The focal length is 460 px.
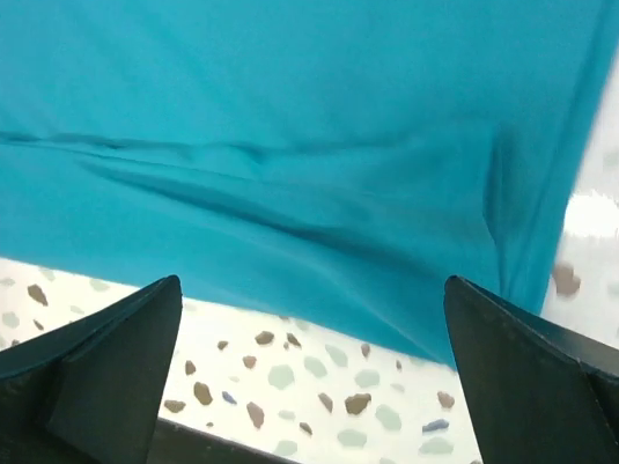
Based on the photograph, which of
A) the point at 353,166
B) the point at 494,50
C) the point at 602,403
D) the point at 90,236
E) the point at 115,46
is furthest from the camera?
the point at 90,236

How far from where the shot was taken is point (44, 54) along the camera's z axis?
0.265 m

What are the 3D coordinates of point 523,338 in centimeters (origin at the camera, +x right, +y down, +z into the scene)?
(4.4, 2.2, 9.2)

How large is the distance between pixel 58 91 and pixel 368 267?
21.0cm

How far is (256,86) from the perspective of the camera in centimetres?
22.8

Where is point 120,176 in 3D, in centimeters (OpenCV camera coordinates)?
(-11.4, -3.3, 27.5)

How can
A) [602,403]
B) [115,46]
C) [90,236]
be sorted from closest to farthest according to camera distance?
1. [602,403]
2. [115,46]
3. [90,236]

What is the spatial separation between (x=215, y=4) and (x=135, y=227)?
138 millimetres

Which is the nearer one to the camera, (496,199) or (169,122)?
(496,199)

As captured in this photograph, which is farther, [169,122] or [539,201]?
[169,122]

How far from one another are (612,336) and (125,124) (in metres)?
0.276

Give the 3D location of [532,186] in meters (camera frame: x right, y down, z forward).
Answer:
(0.099, -0.020, 0.199)

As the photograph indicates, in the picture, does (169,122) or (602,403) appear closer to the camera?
(602,403)

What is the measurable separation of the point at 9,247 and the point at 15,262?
0.046 ft

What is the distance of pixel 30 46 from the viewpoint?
0.267 metres

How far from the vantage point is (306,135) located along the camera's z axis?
0.749ft

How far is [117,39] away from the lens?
24.6 centimetres

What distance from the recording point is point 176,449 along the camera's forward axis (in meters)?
0.339

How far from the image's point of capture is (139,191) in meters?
0.272

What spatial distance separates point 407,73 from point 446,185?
54mm

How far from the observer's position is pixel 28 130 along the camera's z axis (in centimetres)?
28.7

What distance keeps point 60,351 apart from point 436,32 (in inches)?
7.20

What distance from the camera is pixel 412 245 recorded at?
0.226 meters
